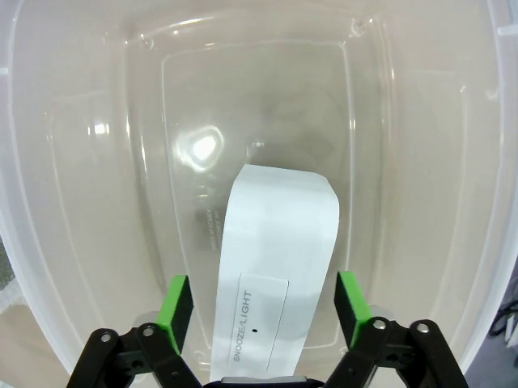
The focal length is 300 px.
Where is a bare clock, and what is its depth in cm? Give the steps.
Location: (279, 242)
Edge pixels: (219, 270), (323, 283)
Size in pixels = √((323 - 219)² + (283 - 270)²) = 105 px
Actual size ≈ 4.5 cm
Depth = focal length × actual size / size in pixels = 300 × 4.5 / 105 = 12.9 cm
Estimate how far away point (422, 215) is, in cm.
15.6
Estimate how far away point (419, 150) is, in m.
0.152
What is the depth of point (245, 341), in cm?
13.6
